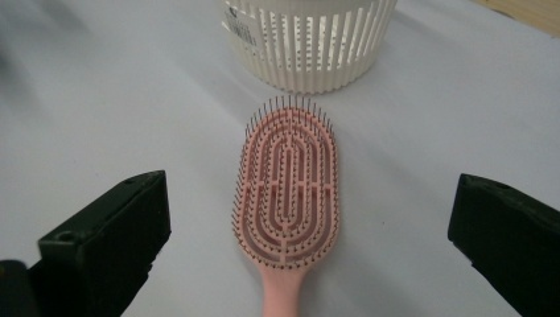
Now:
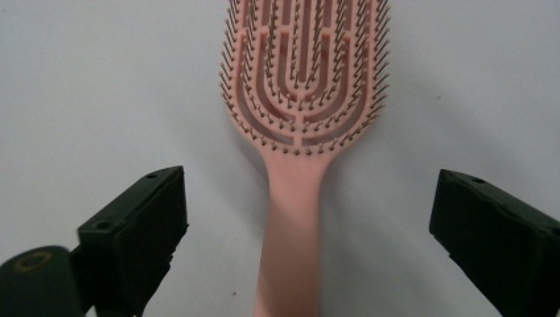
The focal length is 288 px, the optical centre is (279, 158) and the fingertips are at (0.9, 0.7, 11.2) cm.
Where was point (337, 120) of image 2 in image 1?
[309, 243]
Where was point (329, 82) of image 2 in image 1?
[303, 217]
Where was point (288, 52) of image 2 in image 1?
[276, 198]
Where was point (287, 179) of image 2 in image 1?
[276, 286]
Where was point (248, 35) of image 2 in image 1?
[250, 187]
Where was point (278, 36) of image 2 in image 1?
[269, 187]
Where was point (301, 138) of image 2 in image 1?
[285, 256]
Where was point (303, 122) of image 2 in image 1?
[286, 245]
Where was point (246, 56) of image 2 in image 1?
[249, 200]
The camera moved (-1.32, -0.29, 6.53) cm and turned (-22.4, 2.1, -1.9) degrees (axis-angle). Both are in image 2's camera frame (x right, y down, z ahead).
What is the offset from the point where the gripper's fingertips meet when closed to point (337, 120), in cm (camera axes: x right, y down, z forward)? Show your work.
Same point in image 1: (309, 243)
Lens distortion: small
Corrected for the turn = (309, 243) rotated by (22.4, -2.1, 1.9) degrees = (296, 129)
Disparity in x = 296 - 337 = -41 px
Pixels from centre = 296 - 279 = 17 px
Depth = (focal length × move right - pixels from centre × move ahead) / disparity = (288 × (-1.32) - 17 × 6.53) / (-41) = (-380.16 - 111.01) / (-41) = -491.17 / (-41) = 12.0 cm
Right of the camera = (x - centre x) × depth / focal length = (337 - 279) × 12.0 / 288 = 2.4 cm
Down from the camera = (y - centre y) × depth / focal length = (120 - 158) × 12.0 / 288 = -1.6 cm
From the fingertips = (right, down, depth) - fingertips = (2.4, -1.6, 12.0) - (0.9, 0.7, 11.2) = (1.5, -2.3, 0.8) cm
Is that point where the fingertips would close? no
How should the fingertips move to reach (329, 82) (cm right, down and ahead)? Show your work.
Same point in image 1: (303, 217)
Lens distortion: small
Corrected for the turn = (303, 217) rotated by (22.4, -2.1, 1.9) degrees = (292, 104)
Disparity in x = 292 - 329 = -37 px
Pixels from centre = 292 - 279 = 13 px
Depth = (focal length × move right - pixels from centre × move ahead) / disparity = (288 × (-1.32) - 13 × 6.53) / (-37) = (-380.16 - 84.89) / (-37) = -465.05 / (-37) = 12.6 cm
Right of the camera = (x - centre x) × depth / focal length = (329 - 279) × 12.6 / 288 = 2.2 cm
Down from the camera = (y - centre y) × depth / focal length = (82 - 158) × 12.6 / 288 = -3.3 cm
From the fingertips = (right, down, depth) - fingertips = (2.2, -3.3, 12.6) - (0.9, 0.7, 11.2) = (1.3, -4.0, 1.4) cm
Is that point where the fingertips would close? no
